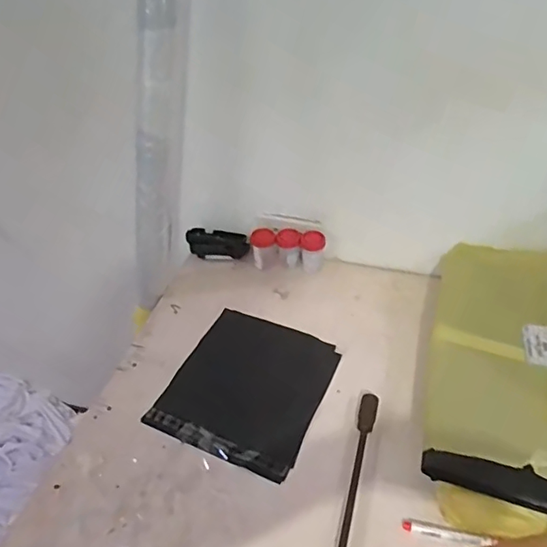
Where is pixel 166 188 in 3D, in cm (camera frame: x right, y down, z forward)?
(-16.4, -13.0, 77.1)

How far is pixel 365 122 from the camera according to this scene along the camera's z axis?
2.537 ft

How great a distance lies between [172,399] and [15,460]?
98.1 centimetres

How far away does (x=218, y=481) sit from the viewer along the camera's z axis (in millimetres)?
623

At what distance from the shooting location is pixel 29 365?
1.874m

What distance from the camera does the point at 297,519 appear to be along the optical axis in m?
0.584

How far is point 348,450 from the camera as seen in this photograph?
2.109ft

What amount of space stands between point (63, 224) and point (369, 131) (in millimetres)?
1023

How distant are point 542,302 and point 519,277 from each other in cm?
5.6

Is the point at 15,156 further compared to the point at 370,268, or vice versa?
the point at 15,156

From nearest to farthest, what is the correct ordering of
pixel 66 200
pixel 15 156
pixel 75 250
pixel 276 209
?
pixel 276 209
pixel 15 156
pixel 66 200
pixel 75 250

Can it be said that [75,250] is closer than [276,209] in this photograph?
No

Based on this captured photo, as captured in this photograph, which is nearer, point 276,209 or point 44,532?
point 44,532

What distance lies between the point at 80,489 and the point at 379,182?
618 mm

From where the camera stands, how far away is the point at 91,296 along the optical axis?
1.823 metres

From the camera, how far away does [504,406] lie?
666 mm

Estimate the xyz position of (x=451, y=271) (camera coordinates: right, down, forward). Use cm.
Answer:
(28.5, -0.3, 80.7)

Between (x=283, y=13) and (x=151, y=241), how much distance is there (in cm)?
39.6

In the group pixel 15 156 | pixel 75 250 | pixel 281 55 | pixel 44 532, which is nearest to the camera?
pixel 44 532

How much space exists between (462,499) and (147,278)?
581mm

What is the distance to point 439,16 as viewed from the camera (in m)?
0.659

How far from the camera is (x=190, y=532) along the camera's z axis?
575 mm

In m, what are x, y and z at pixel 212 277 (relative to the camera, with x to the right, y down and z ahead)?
(-0.112, 0.007, 0.926)
